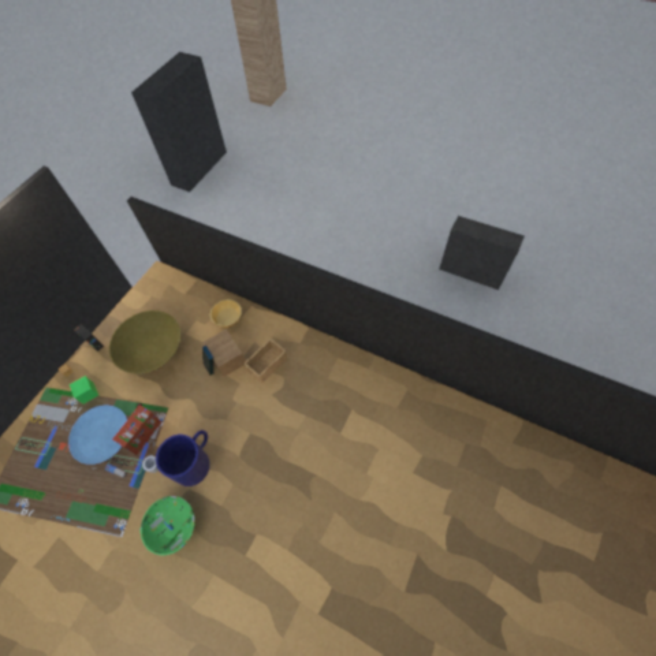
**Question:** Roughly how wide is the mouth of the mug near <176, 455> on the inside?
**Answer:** Around 81 mm.

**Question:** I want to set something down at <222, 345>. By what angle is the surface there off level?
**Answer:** Around 0°.

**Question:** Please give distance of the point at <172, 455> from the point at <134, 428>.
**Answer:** Around 106 mm.

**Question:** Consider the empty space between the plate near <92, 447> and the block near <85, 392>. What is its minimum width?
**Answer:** Around 33 mm.

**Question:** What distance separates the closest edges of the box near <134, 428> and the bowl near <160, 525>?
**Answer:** Around 133 mm.

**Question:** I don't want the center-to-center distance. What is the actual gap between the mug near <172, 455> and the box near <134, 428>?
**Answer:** Around 84 mm.

